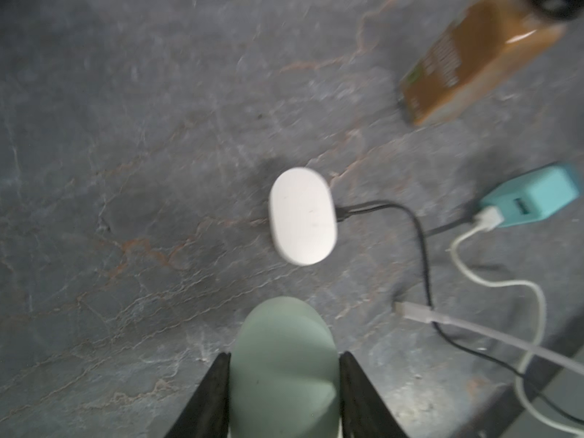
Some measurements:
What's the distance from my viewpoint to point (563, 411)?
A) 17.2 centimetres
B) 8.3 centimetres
A)
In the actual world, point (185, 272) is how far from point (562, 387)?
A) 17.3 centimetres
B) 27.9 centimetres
B)
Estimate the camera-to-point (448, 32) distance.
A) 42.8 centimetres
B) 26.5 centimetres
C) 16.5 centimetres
C)
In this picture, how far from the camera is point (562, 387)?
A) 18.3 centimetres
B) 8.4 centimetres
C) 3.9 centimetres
A)
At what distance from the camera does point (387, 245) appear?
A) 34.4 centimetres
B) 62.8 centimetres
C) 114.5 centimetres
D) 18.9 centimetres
D)
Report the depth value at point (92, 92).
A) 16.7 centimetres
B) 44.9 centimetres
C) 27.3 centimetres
A)
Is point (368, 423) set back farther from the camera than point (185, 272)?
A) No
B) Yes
A)
